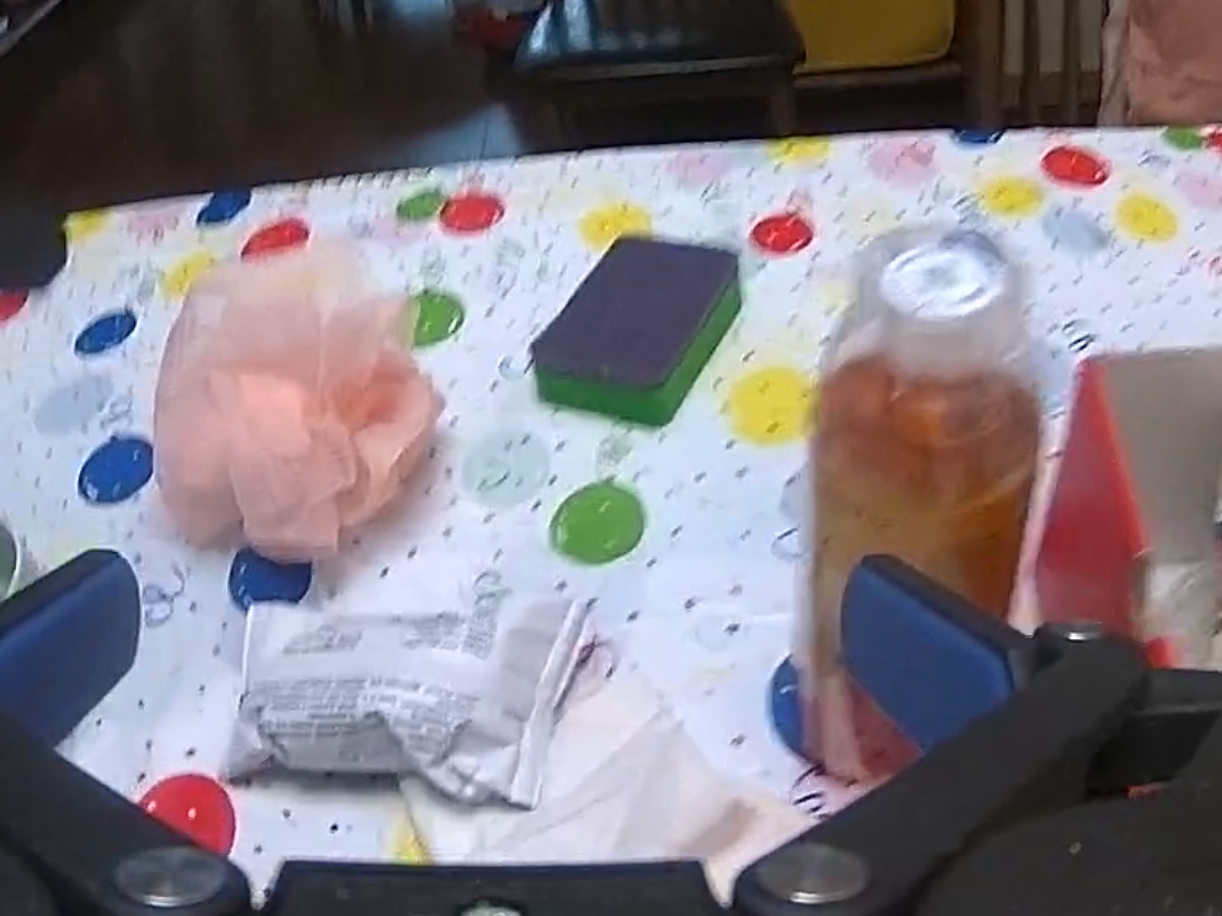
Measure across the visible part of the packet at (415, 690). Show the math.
Real span ≈ 10.5 cm
Edge pixels: (245, 671), (557, 706)
Span in pixels = sqrt((557 - 245)^2 + (706 - 671)^2) = 314 px
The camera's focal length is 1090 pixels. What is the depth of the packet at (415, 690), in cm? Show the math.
Distance = focal length * real span / span in pixels = 1090 * 10.5 / 314 = 36.4 cm
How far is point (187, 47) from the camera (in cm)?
334.6
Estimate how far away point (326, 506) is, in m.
0.42
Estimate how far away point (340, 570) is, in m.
0.45
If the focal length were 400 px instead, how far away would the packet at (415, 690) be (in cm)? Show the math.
Distance = focal length * real span / span in pixels = 400 * 10.5 / 314 = 13.4 cm
